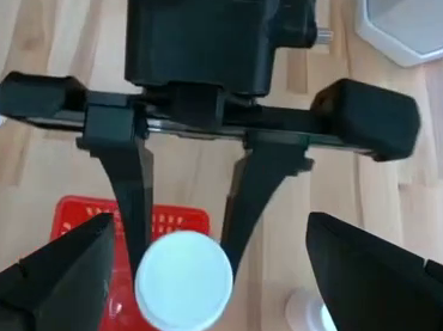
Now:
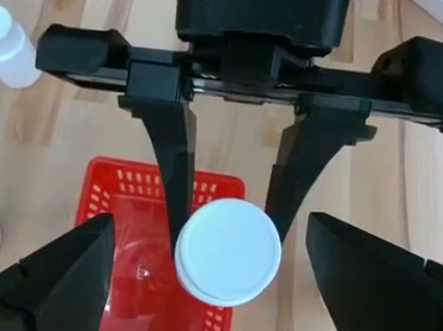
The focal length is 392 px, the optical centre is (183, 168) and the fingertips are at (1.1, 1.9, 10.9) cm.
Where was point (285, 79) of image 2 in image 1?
[231, 117]
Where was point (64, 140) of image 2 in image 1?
[33, 180]
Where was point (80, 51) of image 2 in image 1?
[39, 97]
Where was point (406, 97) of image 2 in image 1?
[336, 132]
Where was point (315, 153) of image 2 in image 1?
[261, 184]
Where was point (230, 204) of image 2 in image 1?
[184, 235]
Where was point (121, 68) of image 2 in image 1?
[79, 111]
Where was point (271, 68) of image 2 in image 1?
[216, 109]
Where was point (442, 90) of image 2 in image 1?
[365, 125]
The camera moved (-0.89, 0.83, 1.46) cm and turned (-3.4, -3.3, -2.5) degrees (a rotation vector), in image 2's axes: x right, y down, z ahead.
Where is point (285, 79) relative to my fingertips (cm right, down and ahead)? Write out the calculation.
In image 1: (231, 117)
Lens distortion: small
Corrected for the turn = (231, 117) rotated by (3.4, 3.3, 2.5) degrees = (257, 95)
Parallax in x = 257 - 285 = -28 px
Pixels from centre = 257 - 183 = 74 px
Depth = (focal length * move right - pixels from centre * move ahead) / parallax = (392 * (-0.89) - 74 * 1.46) / (-28) = (-348.88 - 108.04) / (-28) = -456.92 / (-28) = 16.3 cm
Right of the camera = (x - centre x) * depth / focal length = (285 - 183) * 16.3 / 392 = 4.2 cm
Down from the camera = (y - centre y) * depth / focal length = (79 - 168) * 16.3 / 392 = -3.7 cm
From the fingertips = (right, down, depth) - fingertips = (4.2, -3.7, 16.3) - (1.1, 1.9, 10.9) = (3.1, -5.6, 5.4) cm
Between the fingers? no
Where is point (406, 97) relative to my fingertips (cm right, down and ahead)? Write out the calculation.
In image 1: (336, 132)
Lens distortion: small
Corrected for the turn = (336, 132) rotated by (3.4, 3.3, 2.5) degrees = (366, 115)
Parallax in x = 366 - 406 = -40 px
Pixels from centre = 366 - 183 = 183 px
Depth = (focal length * move right - pixels from centre * move ahead) / parallax = (392 * (-0.89) - 183 * 1.46) / (-40) = (-348.88 - 267.18) / (-40) = -616.06 / (-40) = 15.4 cm
Right of the camera = (x - centre x) * depth / focal length = (406 - 183) * 15.4 / 392 = 8.8 cm
Down from the camera = (y - centre y) * depth / focal length = (97 - 168) * 15.4 / 392 = -2.8 cm
From the fingertips = (right, down, depth) - fingertips = (8.8, -2.8, 15.4) - (1.1, 1.9, 10.9) = (7.7, -4.7, 4.5) cm
Between the fingers? no
